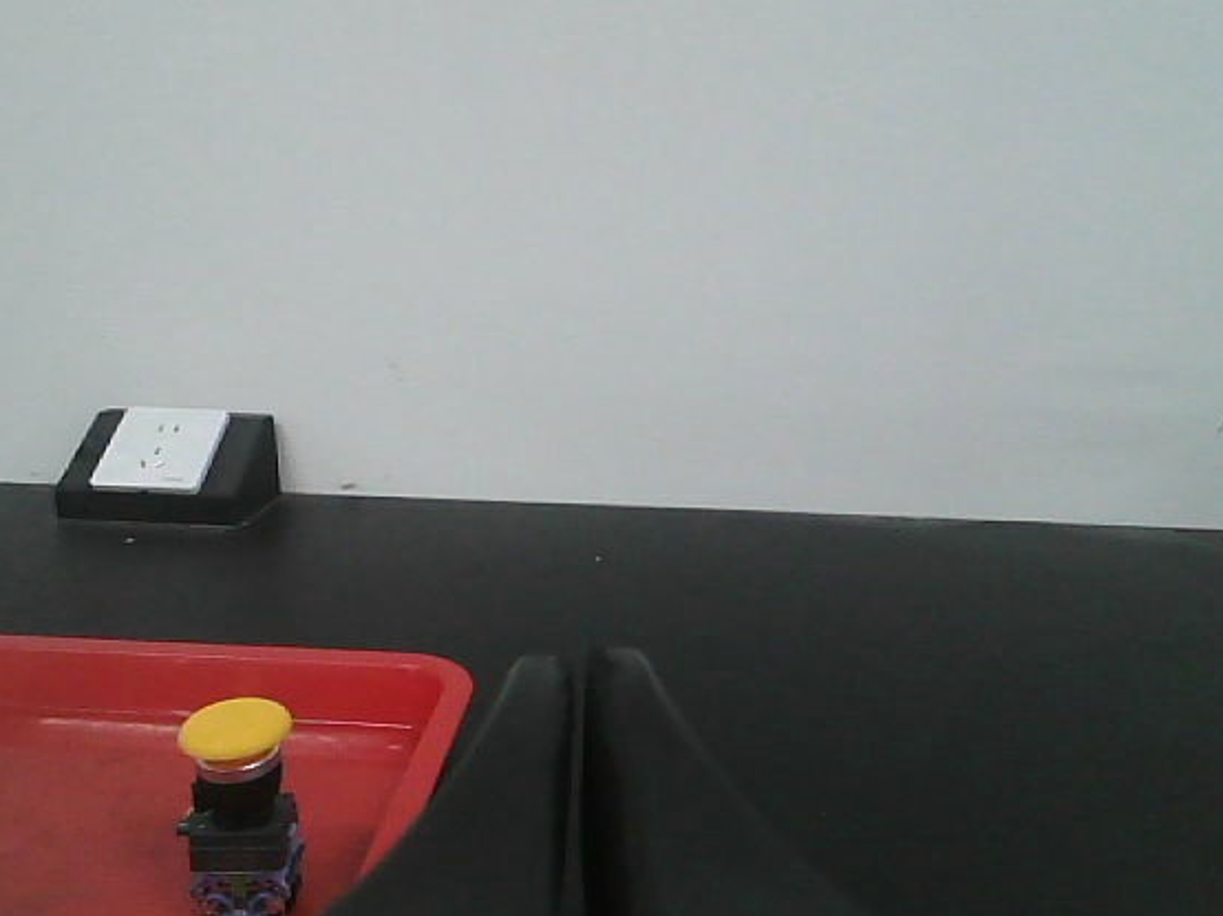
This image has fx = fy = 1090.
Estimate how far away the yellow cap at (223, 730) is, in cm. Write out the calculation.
True size ≈ 3.8 cm
Edge pixels: (182, 730), (290, 730)
Size in pixels = 290 - 182 = 108 px
Distance = focal length · true size / size in pixels = 1090 · 3.8 / 108 = 38.4 cm
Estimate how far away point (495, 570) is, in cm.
75.1
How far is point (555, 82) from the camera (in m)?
0.81
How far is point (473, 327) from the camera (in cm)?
87.1
